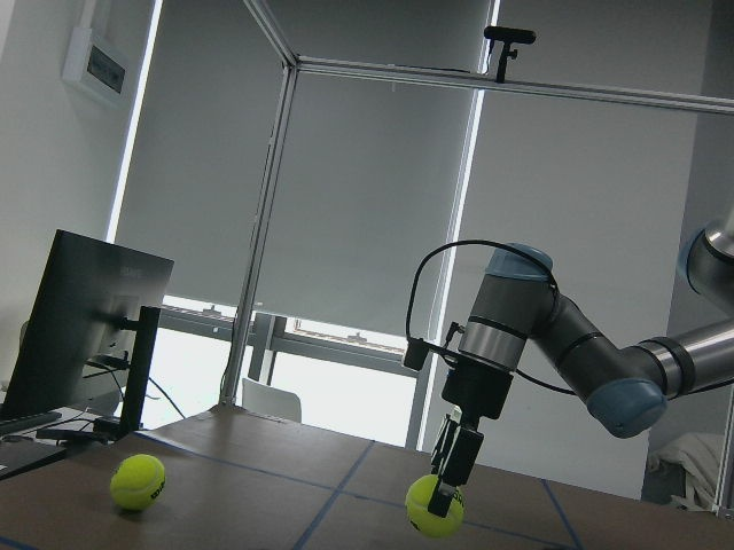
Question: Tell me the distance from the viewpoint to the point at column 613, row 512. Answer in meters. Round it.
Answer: about 1.06 m

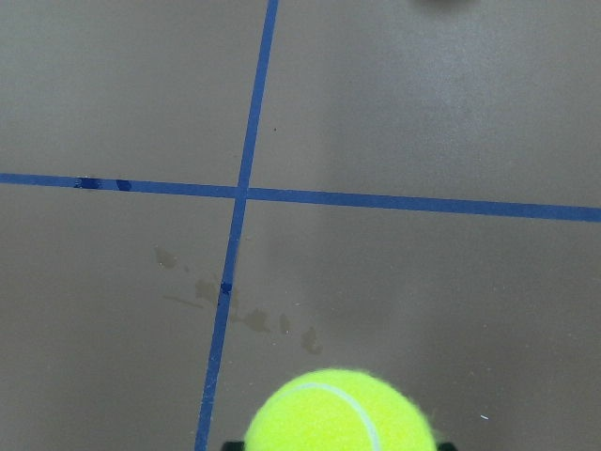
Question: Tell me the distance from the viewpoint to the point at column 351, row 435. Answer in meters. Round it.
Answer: about 0.13 m

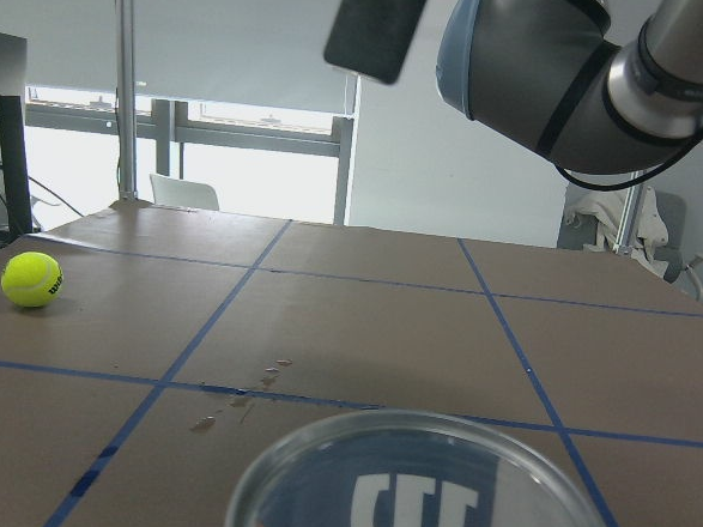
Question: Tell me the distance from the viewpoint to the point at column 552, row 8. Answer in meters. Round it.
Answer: about 0.35 m

